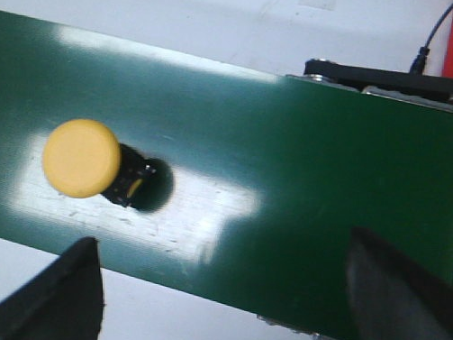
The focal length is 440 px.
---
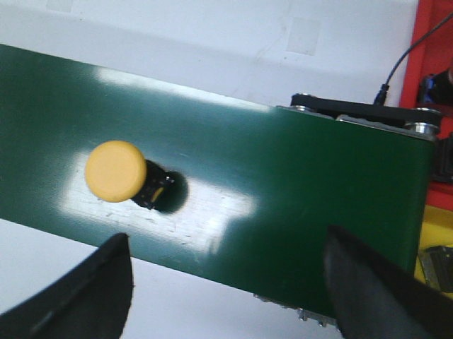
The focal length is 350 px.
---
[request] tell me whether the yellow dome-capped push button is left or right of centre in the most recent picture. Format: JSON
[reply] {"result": "left"}
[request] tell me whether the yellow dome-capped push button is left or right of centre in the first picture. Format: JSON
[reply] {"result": "left"}
